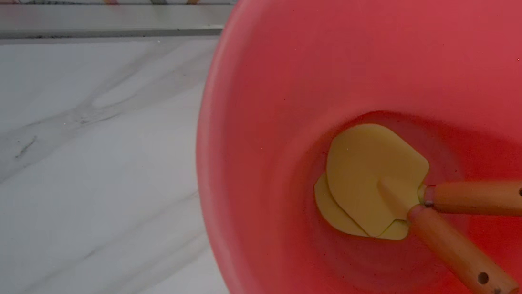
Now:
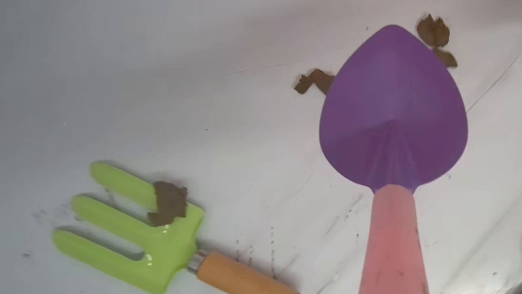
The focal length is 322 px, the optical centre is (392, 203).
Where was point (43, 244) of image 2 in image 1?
out of view
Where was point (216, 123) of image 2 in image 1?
out of view
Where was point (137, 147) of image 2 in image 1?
out of view
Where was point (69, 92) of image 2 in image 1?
out of view
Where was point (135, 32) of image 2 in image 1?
out of view
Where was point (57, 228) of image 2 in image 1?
out of view
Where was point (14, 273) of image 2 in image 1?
out of view
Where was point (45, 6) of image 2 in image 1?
out of view
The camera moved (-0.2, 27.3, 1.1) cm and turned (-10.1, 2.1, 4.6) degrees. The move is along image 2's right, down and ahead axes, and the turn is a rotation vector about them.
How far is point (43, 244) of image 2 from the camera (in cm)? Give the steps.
Match in image 1: out of view, so can't triangulate
Estimated depth ≈ 23.9 cm
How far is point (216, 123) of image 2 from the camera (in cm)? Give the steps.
Match in image 1: out of view, so can't triangulate
Estimated depth ≈ 26.3 cm
